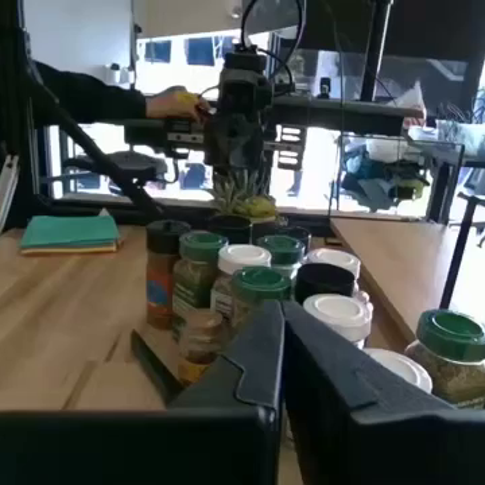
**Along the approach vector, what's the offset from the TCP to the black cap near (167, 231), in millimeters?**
It's 298 millimeters.

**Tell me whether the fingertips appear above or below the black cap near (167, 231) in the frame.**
In the frame, the fingertips are below the black cap near (167, 231).

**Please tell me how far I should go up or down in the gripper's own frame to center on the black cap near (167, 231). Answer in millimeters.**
Shift 80 millimeters down.

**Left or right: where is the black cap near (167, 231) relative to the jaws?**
Left, that's it.

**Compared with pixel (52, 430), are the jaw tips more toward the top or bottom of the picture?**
The jaw tips are closer to the top edge than pixel (52, 430).

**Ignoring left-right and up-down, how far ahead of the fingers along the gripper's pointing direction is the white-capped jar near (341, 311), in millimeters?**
I'd say 151 millimeters.

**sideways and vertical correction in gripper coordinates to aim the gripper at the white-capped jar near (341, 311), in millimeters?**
It's 54 millimeters right and 84 millimeters down.

